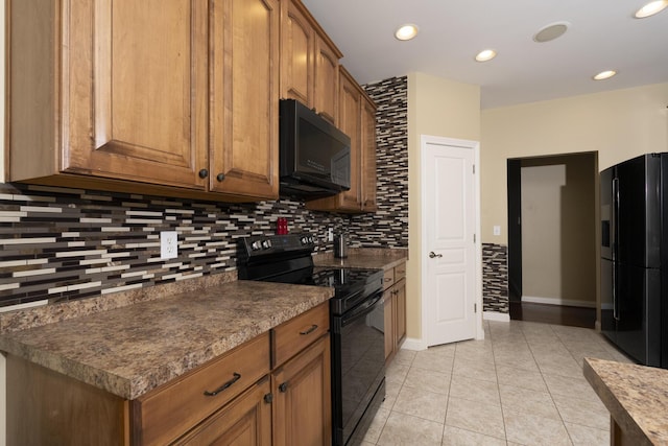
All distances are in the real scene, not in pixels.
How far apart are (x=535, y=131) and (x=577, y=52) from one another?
1186 mm

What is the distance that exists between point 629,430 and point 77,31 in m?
1.40

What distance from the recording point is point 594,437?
1693 millimetres

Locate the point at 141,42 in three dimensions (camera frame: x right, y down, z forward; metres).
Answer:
(-0.58, -0.54, 0.90)

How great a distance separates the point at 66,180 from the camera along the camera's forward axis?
2.79 ft

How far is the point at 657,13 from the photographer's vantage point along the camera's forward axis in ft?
6.92

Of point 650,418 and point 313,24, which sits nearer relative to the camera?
point 650,418

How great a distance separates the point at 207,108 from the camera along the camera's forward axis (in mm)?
1122

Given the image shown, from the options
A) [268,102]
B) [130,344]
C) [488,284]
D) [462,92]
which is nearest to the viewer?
[130,344]

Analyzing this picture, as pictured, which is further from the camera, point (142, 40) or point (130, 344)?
point (142, 40)

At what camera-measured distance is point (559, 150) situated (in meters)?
3.56

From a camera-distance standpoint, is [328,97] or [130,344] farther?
[328,97]

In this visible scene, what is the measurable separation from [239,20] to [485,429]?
2.49 m

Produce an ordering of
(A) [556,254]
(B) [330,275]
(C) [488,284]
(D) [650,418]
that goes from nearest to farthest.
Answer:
(D) [650,418], (B) [330,275], (C) [488,284], (A) [556,254]

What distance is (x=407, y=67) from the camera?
289cm

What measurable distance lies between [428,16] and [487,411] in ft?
8.90

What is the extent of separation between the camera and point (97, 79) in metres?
0.79

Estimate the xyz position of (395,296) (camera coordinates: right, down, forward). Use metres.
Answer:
(0.52, 0.62, 2.54)

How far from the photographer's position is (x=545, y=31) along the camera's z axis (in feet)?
7.57

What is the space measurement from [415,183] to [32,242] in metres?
2.77

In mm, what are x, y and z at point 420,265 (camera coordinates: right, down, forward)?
(856, 425, 2969)

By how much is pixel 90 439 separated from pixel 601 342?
13.7ft

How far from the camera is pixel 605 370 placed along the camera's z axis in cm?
64
